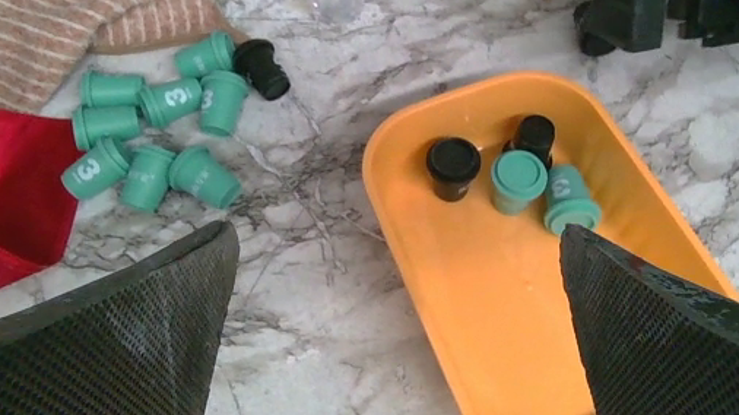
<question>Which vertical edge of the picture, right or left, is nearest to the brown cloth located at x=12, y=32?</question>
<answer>Left</answer>
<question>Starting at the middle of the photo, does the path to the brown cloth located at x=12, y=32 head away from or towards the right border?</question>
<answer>Away from</answer>
